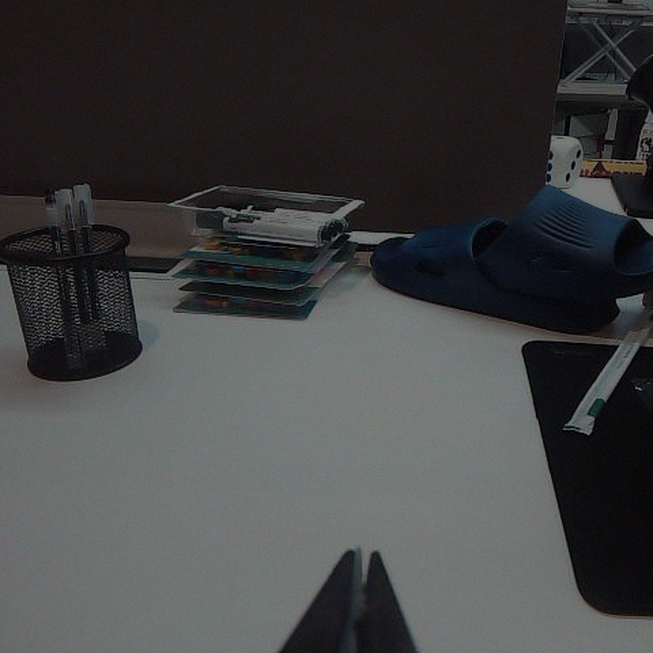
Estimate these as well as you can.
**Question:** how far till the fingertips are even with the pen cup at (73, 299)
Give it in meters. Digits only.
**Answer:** 0.33

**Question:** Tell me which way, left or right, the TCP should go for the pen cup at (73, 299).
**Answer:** left

